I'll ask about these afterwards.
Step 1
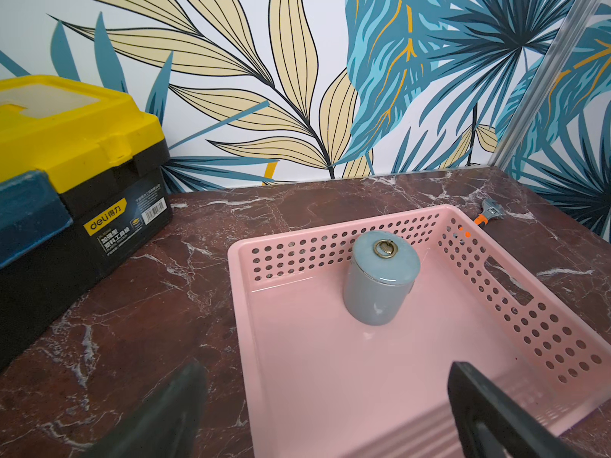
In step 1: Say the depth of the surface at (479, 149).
Roughly 702 mm
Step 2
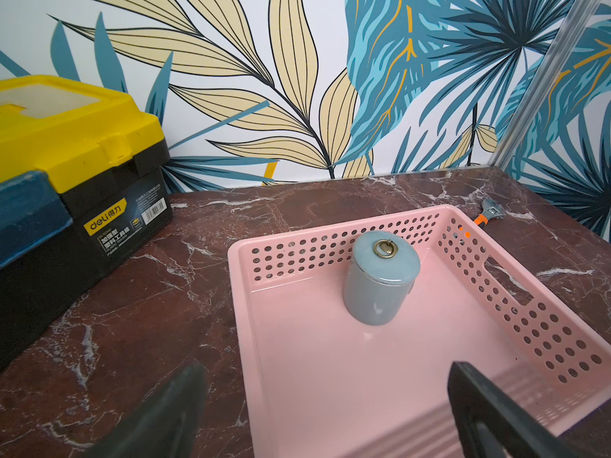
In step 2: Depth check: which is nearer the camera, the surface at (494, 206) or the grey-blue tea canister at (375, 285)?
The grey-blue tea canister at (375, 285)
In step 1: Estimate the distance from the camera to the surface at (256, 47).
Roughly 424 mm
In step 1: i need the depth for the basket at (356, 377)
Roughly 279 mm
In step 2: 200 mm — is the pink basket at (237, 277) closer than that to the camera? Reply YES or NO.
NO
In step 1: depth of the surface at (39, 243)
Roughly 257 mm
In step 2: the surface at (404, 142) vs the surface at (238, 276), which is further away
The surface at (404, 142)
